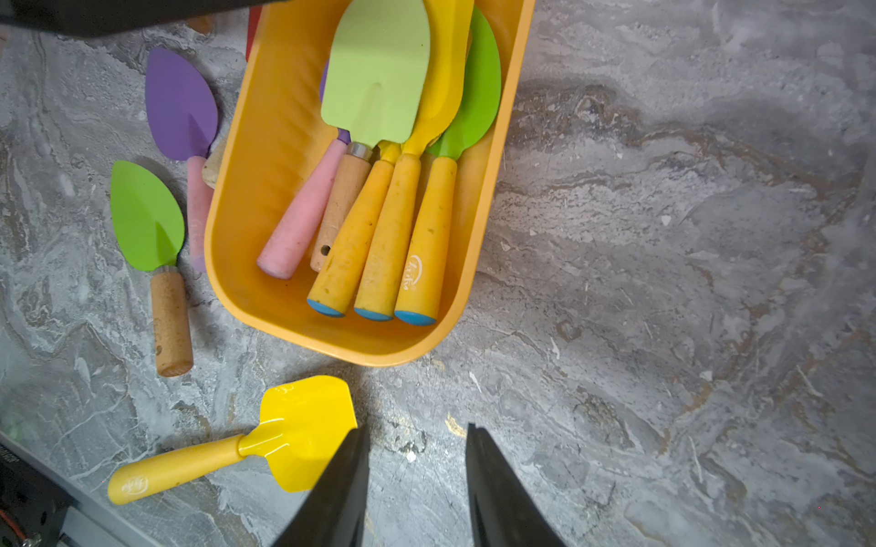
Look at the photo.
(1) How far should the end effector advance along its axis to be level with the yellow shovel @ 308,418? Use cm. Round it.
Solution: 9
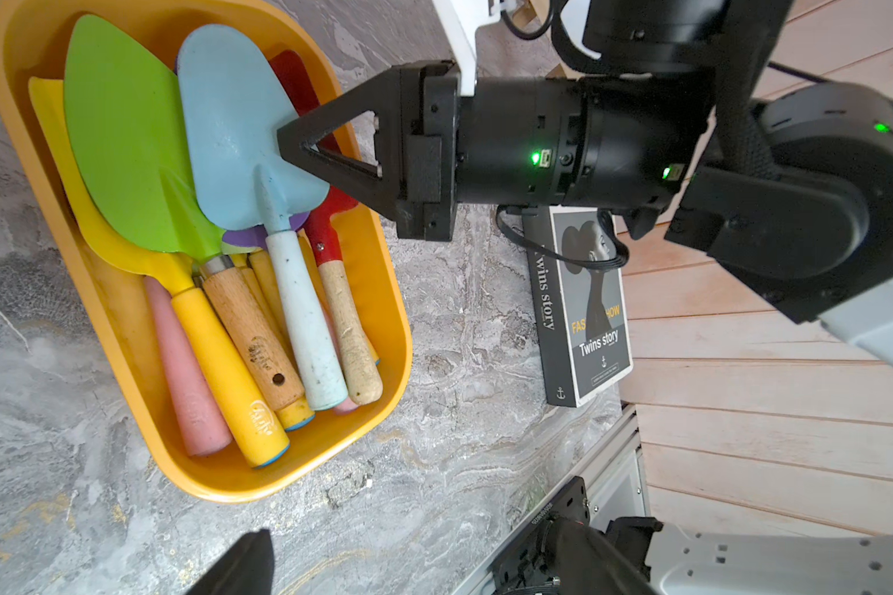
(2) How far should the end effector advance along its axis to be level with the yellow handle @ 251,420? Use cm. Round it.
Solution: 11
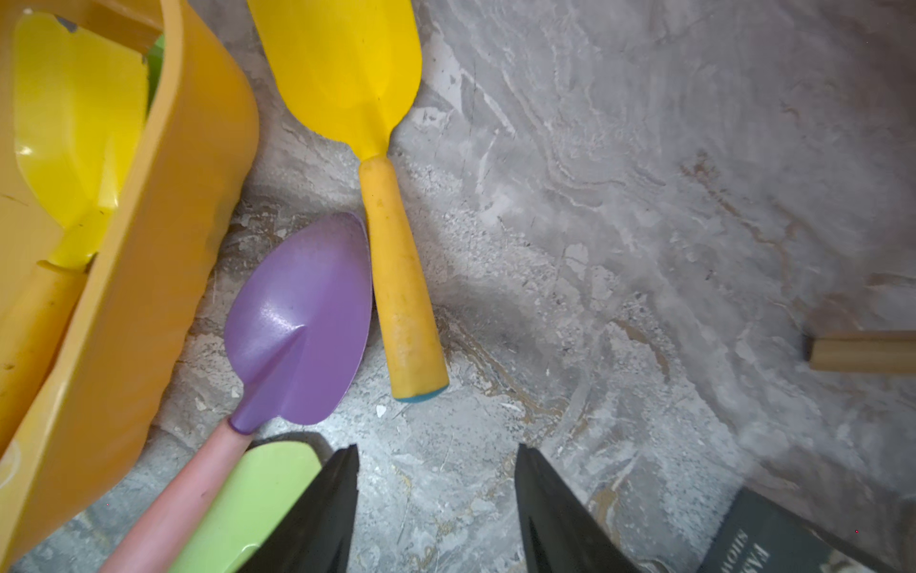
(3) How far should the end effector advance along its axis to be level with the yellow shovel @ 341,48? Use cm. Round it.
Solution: 12
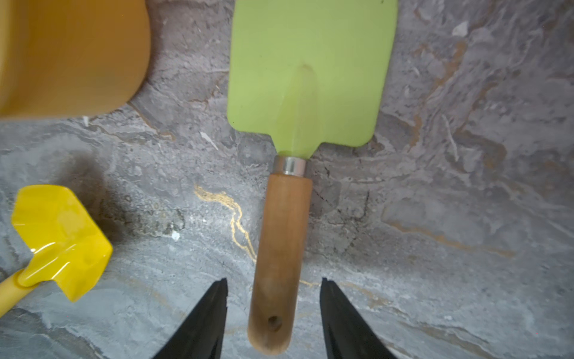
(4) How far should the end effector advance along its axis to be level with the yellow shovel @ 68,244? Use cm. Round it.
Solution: 5
